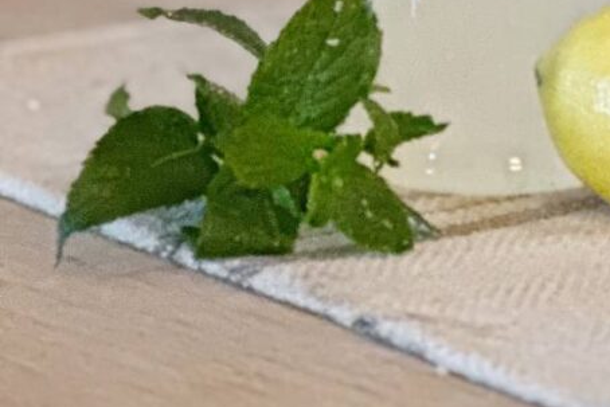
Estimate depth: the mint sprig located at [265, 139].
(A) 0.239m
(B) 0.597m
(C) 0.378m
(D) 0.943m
(D) 0.943m
